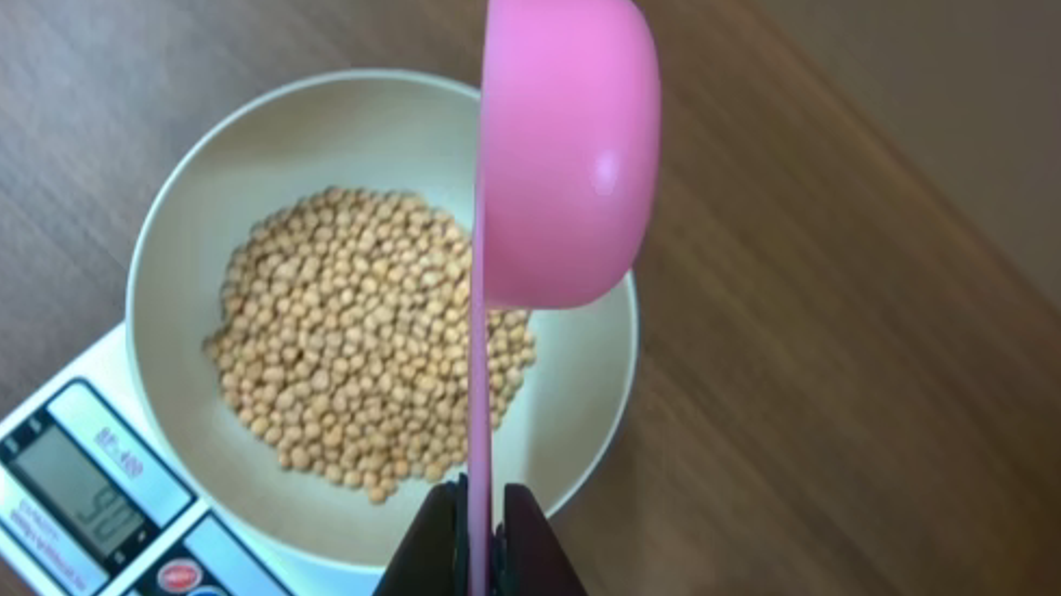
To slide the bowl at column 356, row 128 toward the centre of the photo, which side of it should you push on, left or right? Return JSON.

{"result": "left"}

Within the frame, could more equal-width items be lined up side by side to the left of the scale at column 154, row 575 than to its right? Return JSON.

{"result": "no"}

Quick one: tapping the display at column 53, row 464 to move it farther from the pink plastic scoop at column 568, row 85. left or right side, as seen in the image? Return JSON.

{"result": "right"}

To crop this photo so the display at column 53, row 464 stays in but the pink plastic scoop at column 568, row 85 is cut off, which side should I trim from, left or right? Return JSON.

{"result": "right"}

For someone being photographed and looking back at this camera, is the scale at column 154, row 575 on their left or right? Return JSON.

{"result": "right"}

